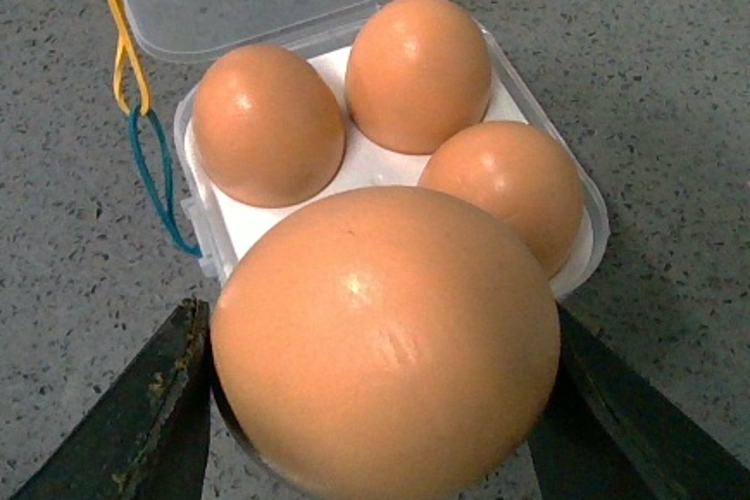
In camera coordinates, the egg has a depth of 7.3 cm.
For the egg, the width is 4.1 cm.
